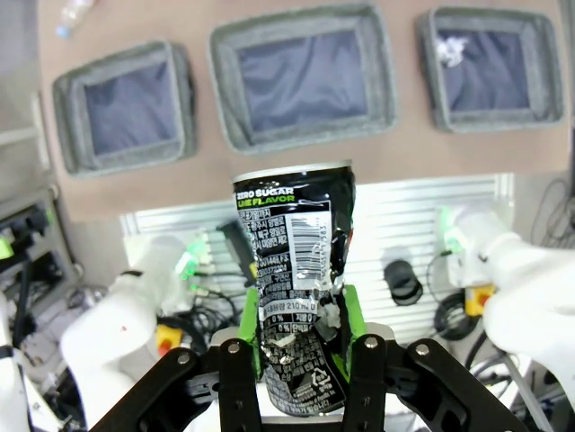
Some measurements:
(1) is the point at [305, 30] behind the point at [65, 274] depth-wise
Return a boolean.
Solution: False
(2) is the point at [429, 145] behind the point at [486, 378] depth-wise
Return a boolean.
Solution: False
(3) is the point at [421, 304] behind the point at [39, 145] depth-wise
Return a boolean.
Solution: False
